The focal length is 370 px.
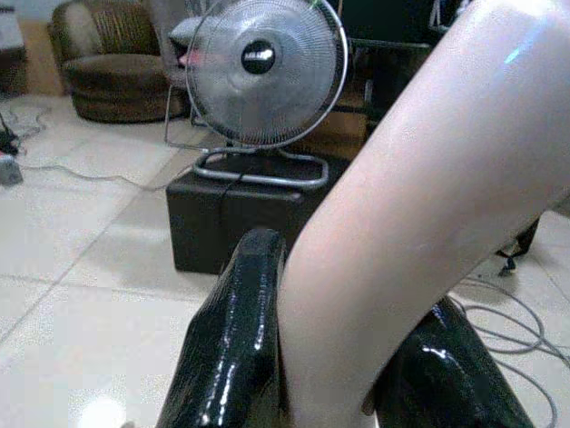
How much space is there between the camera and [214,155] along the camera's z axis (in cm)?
111.4

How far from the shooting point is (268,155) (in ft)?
3.642

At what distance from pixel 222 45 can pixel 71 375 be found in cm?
82.7

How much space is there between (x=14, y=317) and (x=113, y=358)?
300 mm

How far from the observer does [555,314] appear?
1014 mm

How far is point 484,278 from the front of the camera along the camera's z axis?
1120 millimetres

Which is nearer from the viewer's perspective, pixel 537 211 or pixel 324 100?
pixel 537 211

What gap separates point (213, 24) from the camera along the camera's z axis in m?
0.899

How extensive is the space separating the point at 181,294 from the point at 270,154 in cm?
47.9

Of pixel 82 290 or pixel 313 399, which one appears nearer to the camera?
pixel 313 399

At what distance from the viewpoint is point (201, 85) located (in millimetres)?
931

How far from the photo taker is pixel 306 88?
2.903 feet

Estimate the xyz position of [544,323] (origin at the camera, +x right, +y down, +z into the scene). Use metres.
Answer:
(0.701, 0.294, 0.986)

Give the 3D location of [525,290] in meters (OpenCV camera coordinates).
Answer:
(0.721, 0.229, 1.093)

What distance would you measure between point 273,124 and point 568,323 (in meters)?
0.953

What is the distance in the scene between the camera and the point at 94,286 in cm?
100.2

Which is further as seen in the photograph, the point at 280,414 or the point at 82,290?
the point at 82,290

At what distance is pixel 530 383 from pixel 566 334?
0.751 feet

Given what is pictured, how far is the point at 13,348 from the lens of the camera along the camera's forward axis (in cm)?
83.8

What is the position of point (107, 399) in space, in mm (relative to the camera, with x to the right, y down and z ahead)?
(-364, 380, 753)
